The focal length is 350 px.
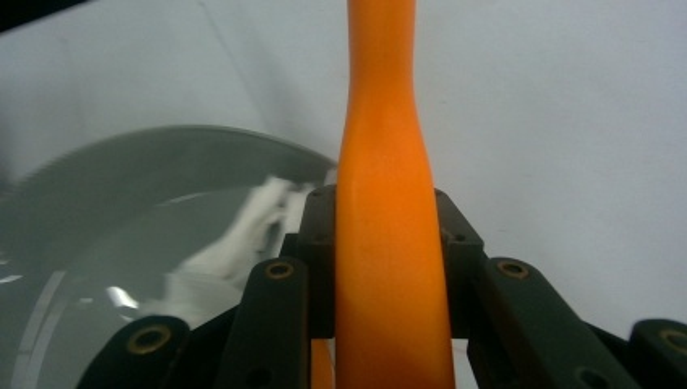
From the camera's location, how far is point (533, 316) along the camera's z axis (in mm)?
58

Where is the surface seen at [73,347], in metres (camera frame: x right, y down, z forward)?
(-0.109, 0.062, 0.141)

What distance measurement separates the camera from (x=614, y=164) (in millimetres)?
154

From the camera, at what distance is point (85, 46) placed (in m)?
0.223

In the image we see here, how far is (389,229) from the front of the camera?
2.95 inches

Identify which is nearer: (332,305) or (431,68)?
(332,305)

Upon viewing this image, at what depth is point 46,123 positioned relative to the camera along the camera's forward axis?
0.199m

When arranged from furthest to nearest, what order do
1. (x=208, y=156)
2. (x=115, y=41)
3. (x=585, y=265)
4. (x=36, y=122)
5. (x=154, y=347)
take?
1. (x=115, y=41)
2. (x=36, y=122)
3. (x=208, y=156)
4. (x=585, y=265)
5. (x=154, y=347)

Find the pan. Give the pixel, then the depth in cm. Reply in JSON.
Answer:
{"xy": [162, 149], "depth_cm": 18.0}

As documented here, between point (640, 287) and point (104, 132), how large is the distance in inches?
10.23

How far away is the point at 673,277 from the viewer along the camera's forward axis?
132mm

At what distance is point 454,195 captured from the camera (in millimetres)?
156

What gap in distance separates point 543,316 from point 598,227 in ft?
0.366

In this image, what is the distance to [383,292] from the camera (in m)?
0.070

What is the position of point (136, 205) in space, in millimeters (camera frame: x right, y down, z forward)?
(-99, 5, 169)

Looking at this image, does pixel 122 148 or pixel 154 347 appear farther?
pixel 122 148

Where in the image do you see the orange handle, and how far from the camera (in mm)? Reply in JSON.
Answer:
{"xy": [389, 201], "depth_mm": 78}

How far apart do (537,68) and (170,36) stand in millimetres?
214

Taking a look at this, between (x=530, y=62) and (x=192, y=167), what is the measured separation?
18.1 cm
